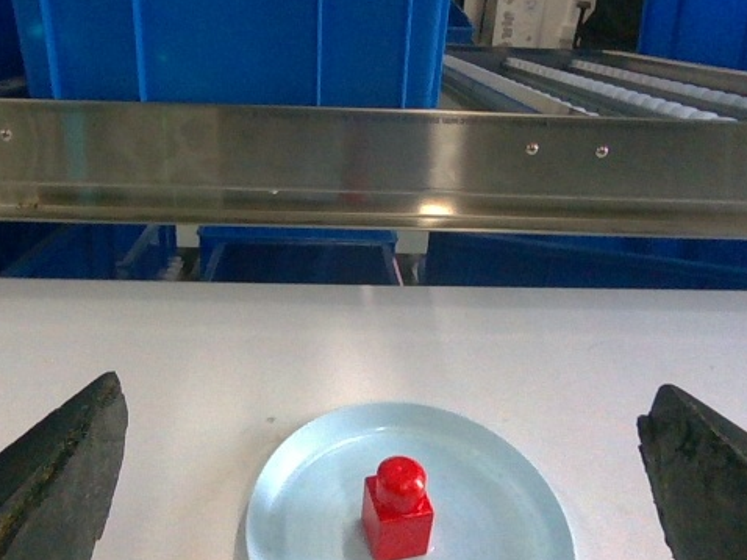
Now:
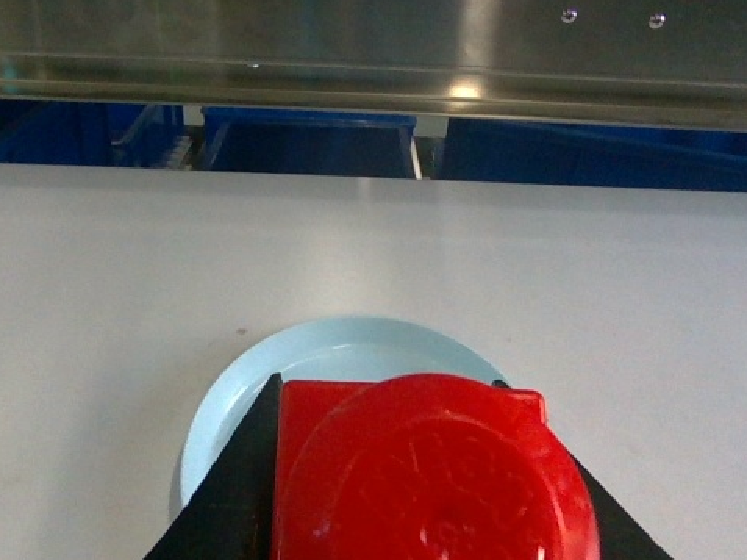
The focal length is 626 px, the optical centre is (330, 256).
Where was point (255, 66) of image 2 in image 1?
[274, 192]
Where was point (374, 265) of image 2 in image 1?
[382, 359]
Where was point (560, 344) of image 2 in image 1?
[549, 422]
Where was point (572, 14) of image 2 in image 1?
[535, 148]
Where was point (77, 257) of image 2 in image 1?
[118, 359]
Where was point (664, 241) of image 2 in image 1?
[630, 332]
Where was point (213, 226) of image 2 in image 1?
[237, 329]
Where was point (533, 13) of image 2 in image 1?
[504, 146]
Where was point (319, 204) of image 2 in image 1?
[329, 308]
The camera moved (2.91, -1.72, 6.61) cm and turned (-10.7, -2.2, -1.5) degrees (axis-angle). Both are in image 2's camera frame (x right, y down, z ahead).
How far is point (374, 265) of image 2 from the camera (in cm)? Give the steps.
Same point in image 1: (382, 359)
Lens distortion: small
Without the rotation = (382, 359) rotated by (10.7, 2.2, 1.5) degrees = (404, 243)
Shift in x = 404 - 374 = 30 px
Pixels from centre = 404 - 330 = 74 px
Depth = (focal length * move right - pixels from centre * move ahead) / shift = (626 * 2.91 - 74 * 6.61) / 30 = (1821.66 - 489.14) / 30 = 1332.52 / 30 = 44.4 cm
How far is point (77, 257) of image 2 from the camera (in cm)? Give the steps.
Same point in image 1: (118, 359)
Lens distortion: small
Without the rotation = (118, 359) rotated by (10.7, 2.2, 1.5) degrees = (146, 236)
Shift in x = 146 - 77 = 69 px
Pixels from centre = 146 - 330 = -184 px
Depth = (focal length * move right - pixels from centre * move ahead) / shift = (626 * 2.91 - (-184) * 6.61) / 69 = (1821.66 - (-1216.24)) / 69 = 3037.9 / 69 = 44.0 cm
